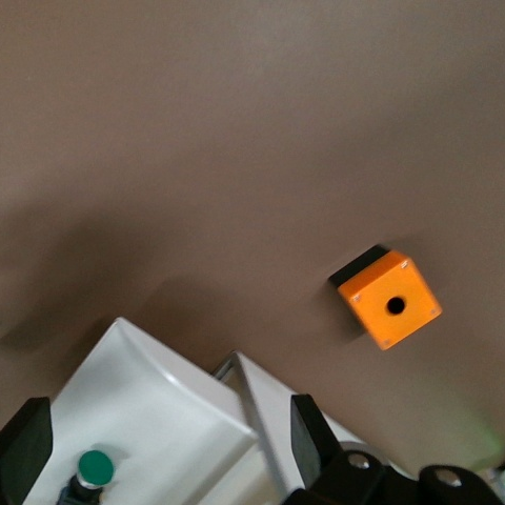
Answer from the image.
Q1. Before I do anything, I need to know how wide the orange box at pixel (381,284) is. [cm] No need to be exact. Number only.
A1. 8

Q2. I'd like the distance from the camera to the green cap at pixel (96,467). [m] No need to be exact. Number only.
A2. 0.41

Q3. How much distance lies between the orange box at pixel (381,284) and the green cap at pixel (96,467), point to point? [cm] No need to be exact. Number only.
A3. 34

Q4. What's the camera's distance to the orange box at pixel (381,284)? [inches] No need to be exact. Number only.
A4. 16

